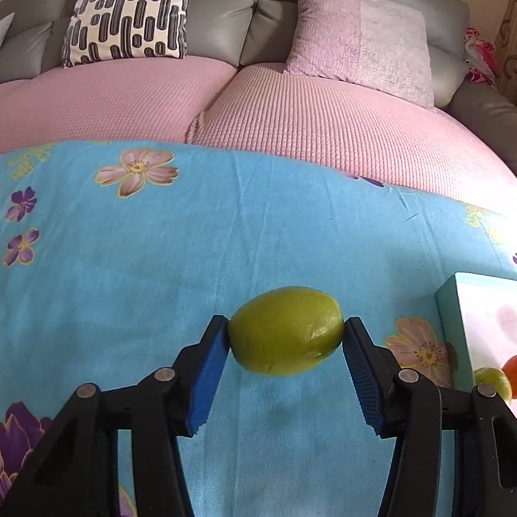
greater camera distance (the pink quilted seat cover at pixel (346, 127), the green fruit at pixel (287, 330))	pink quilted seat cover
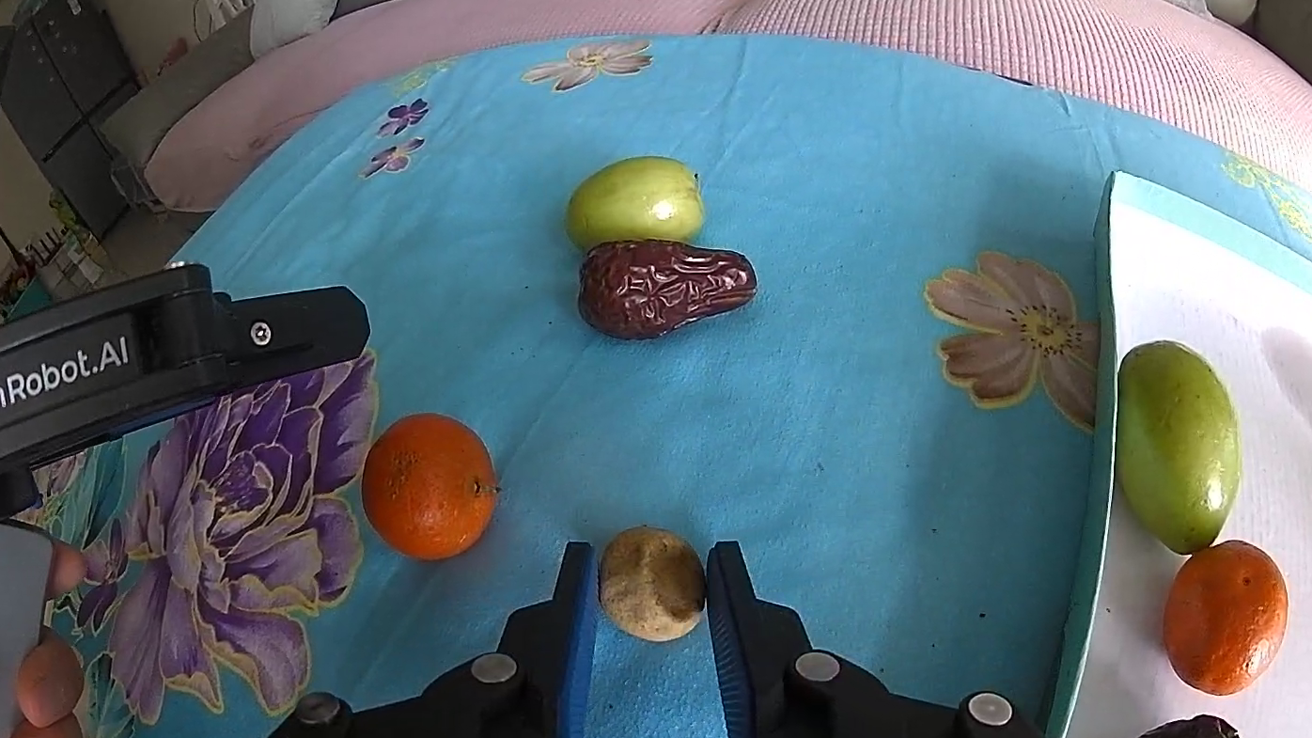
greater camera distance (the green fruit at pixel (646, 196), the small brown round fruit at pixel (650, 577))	green fruit
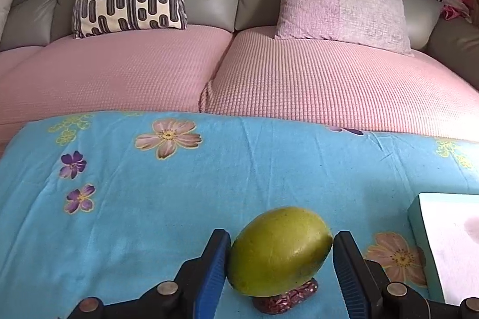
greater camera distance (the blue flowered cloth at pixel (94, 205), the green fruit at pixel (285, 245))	blue flowered cloth
